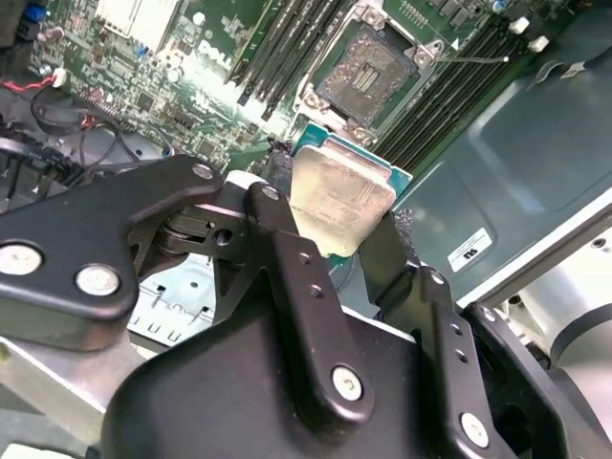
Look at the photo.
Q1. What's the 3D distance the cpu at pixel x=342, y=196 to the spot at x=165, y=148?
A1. Around 221 millimeters

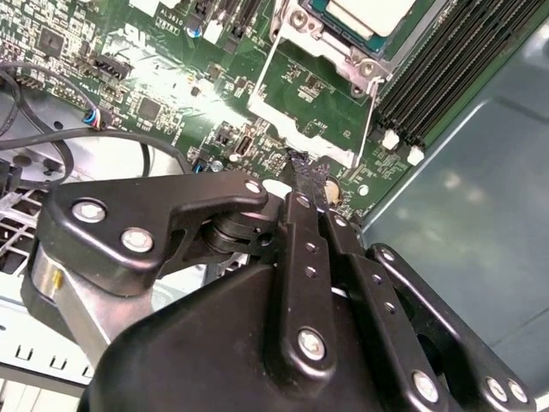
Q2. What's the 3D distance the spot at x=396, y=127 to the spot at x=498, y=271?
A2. Around 96 millimeters

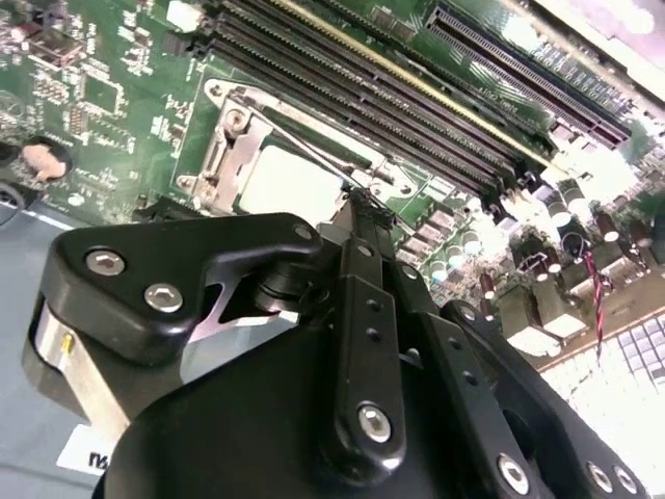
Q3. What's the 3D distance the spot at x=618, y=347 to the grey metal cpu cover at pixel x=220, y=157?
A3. Around 204 millimeters

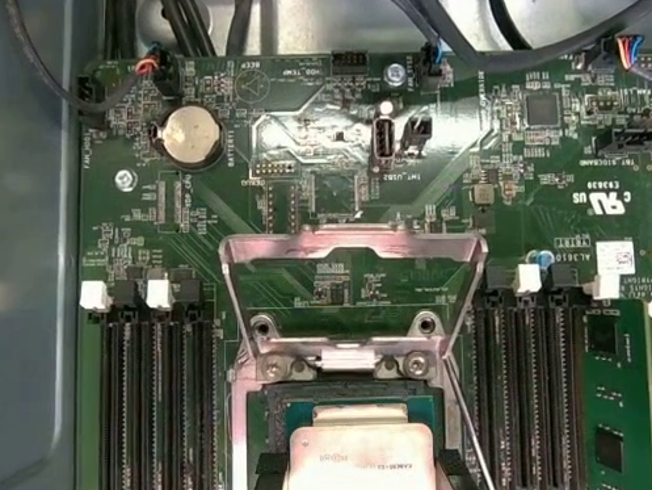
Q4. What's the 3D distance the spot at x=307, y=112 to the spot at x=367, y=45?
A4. Around 41 millimeters

